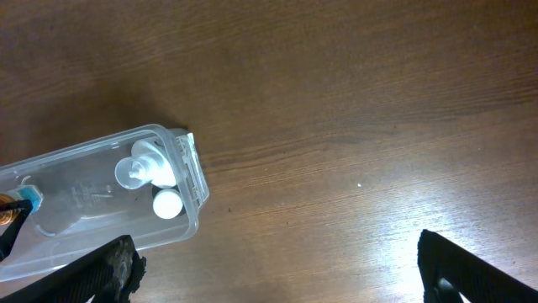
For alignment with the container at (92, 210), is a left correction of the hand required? yes
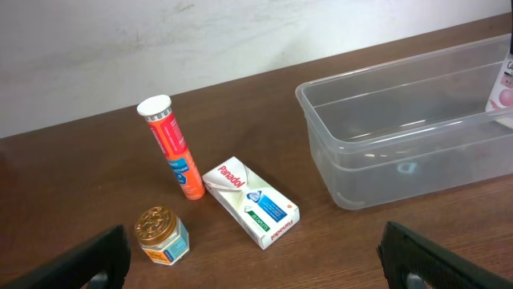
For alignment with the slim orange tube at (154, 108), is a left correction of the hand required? yes
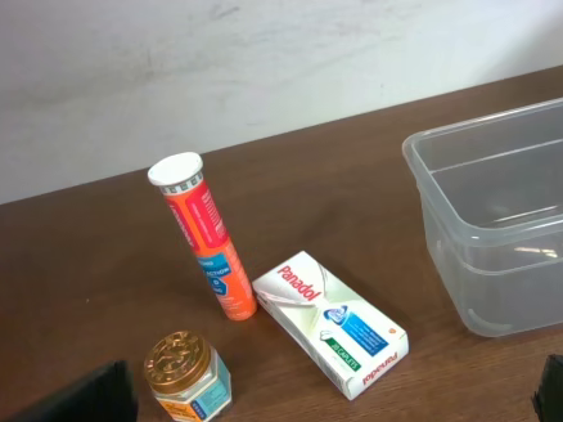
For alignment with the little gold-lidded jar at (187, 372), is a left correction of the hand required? yes
